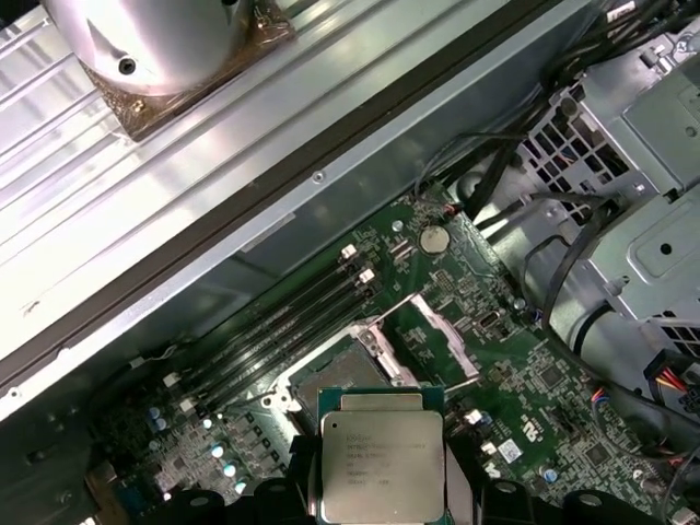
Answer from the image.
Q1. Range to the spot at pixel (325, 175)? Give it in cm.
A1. 16.3

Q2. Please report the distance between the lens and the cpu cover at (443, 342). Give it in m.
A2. 0.300

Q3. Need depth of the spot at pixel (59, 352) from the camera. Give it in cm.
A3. 15.8

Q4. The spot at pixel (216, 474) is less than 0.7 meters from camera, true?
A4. yes

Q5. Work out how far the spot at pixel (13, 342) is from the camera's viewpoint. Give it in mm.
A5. 340

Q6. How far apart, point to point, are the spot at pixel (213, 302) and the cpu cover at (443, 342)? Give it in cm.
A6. 15.6

